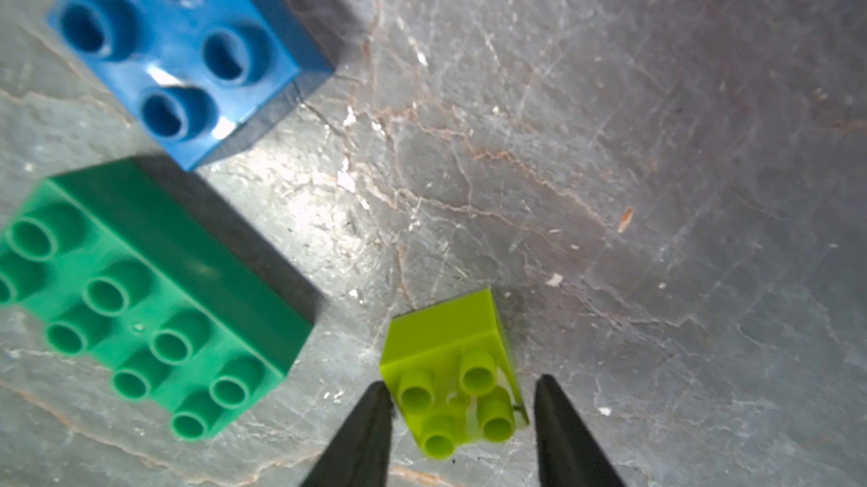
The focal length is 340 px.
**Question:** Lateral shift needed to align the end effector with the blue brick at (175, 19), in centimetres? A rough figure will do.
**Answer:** The side offset from the fingertips to the blue brick at (175, 19) works out to 5 centimetres left.

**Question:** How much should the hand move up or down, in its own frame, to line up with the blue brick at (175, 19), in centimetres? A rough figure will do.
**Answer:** The TCP, moving up or down in the tool frame to center on the blue brick at (175, 19), needs to go 9 centimetres up.

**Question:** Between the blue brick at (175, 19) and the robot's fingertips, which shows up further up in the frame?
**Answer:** In the frame, the blue brick at (175, 19) appears further up.

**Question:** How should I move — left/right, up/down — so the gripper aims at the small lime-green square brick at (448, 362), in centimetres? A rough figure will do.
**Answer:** You point straight at the small lime-green square brick at (448, 362) after moving 0 centimetres left and 2 centimetres up.

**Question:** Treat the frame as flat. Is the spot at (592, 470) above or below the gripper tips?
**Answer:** The spot at (592, 470) appears below the gripper tips in the frame.

